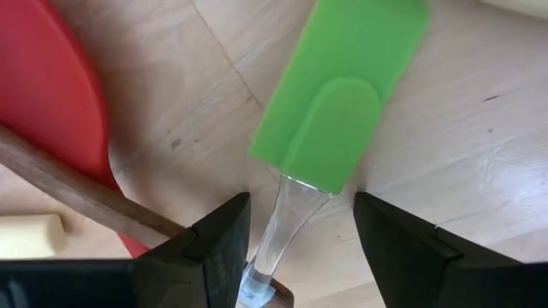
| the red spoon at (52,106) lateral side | left |
